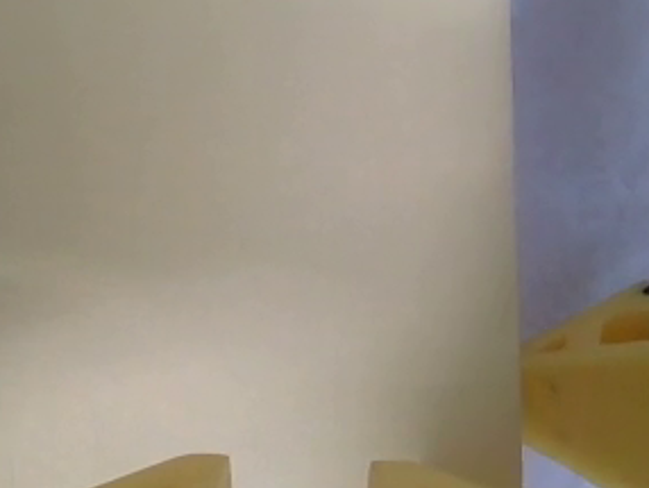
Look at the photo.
### In this picture, how far from the camera is point [223, 264]?
approx. 122 mm

### In this picture, how far from the camera is point [35, 139]?
approx. 107 mm

### In this picture, how far from the camera is point [1, 407]?
approx. 114 mm

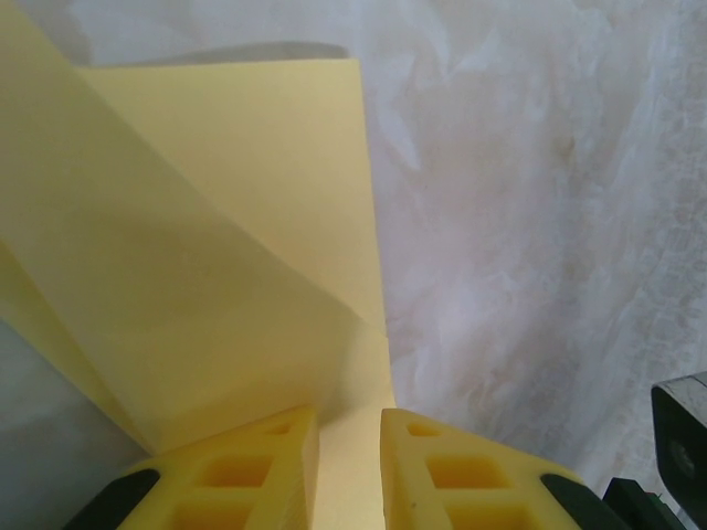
### In this picture, how far from the camera is point [497, 117]?
approx. 122 mm

### In this picture, how far from the camera is point [672, 434]?
approx. 114 mm

### In this picture, how far from the camera is point [660, 273]?
approx. 257 mm

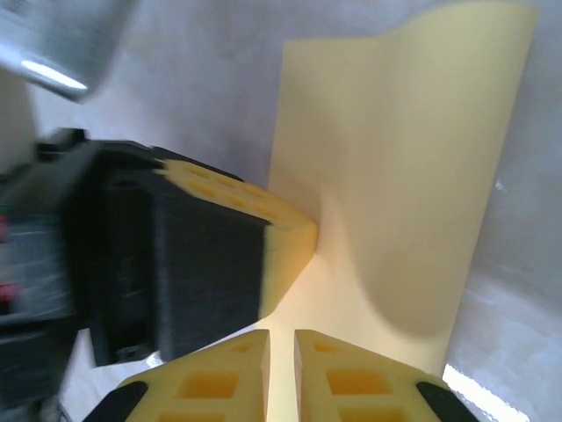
### In this picture, how far from the camera is point [414, 270]?
approx. 121 mm

### In this picture, how far from the camera is point [517, 47]?
approx. 96 mm

### In this picture, how far from the camera is point [217, 267]?
approx. 100 mm

